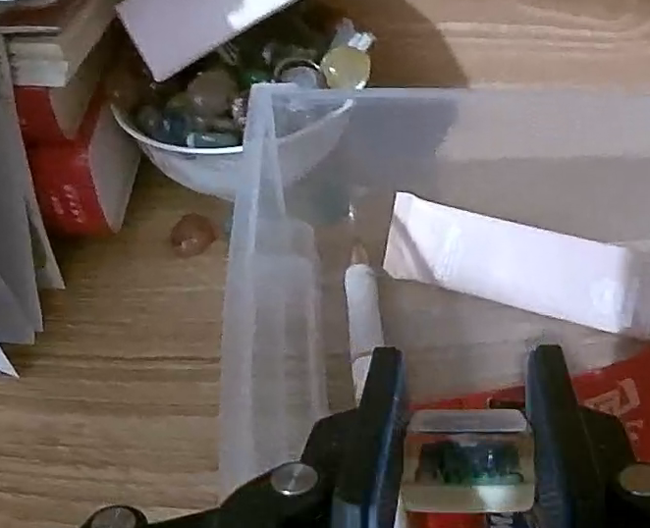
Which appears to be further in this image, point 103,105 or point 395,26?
point 395,26

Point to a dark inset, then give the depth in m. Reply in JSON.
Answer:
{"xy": [468, 460], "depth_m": 0.109}

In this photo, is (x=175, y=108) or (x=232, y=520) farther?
(x=175, y=108)

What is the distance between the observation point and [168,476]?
18.4cm

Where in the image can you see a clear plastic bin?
(264, 264)

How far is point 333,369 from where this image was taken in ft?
0.64

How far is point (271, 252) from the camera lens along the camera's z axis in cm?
15.7

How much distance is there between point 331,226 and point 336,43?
0.243ft

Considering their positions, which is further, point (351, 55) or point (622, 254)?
point (351, 55)

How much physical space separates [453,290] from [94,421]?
0.14m

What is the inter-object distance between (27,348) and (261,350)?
13.7 cm

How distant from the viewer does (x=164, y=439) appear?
0.633 feet

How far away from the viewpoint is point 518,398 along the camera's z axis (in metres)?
0.18

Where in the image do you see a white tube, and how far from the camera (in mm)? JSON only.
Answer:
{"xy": [519, 264], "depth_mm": 205}

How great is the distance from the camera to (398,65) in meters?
0.29

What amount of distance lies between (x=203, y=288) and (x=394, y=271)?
0.07 meters

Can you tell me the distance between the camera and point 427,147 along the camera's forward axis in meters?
0.20

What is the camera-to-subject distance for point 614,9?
0.879 ft

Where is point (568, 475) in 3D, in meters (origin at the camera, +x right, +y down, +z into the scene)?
(0.032, 0.030, 0.075)

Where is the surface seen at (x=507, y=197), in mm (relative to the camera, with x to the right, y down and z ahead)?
(67, -25, 216)
